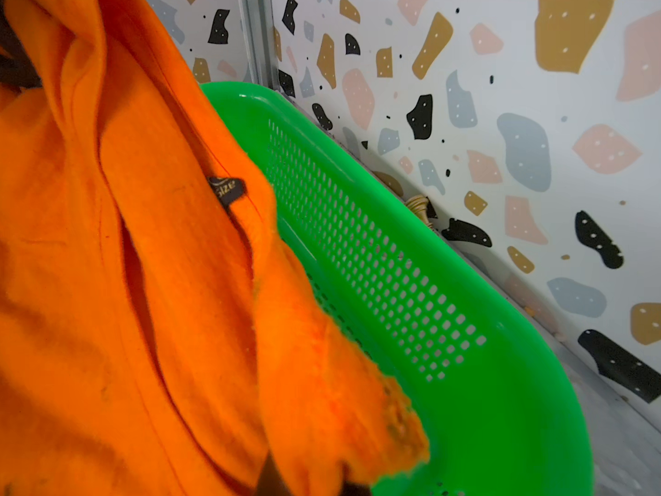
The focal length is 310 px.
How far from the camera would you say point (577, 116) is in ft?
0.70

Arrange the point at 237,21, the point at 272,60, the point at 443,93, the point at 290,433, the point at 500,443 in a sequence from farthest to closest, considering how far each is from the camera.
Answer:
the point at 272,60, the point at 237,21, the point at 443,93, the point at 500,443, the point at 290,433

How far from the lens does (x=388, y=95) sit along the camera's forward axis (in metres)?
0.34

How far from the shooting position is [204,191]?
123 mm

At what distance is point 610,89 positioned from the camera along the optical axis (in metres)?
0.19

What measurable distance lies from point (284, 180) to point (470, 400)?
228 millimetres

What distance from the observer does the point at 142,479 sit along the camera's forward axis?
4.56 inches

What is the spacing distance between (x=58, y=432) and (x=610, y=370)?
0.37 m

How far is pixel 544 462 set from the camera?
14.6 cm

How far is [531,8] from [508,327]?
0.19 meters

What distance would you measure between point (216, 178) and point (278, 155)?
0.18 meters

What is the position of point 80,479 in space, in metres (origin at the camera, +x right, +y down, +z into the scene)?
(-0.101, 0.087, 0.119)

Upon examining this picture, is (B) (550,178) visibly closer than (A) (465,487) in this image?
No

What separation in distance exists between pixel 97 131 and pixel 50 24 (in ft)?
0.14

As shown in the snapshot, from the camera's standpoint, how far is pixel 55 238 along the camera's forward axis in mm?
158

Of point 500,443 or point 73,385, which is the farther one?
point 500,443

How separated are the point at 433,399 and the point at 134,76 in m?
0.25

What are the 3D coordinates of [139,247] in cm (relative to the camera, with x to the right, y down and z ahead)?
(-7.1, 0.0, 11.1)

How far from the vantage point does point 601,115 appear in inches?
7.95

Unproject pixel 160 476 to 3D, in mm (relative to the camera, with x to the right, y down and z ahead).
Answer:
(-65, 81, 114)

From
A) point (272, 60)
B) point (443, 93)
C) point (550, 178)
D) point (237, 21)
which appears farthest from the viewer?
point (272, 60)

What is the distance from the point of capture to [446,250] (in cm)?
19.4

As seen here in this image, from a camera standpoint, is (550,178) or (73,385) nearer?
(73,385)
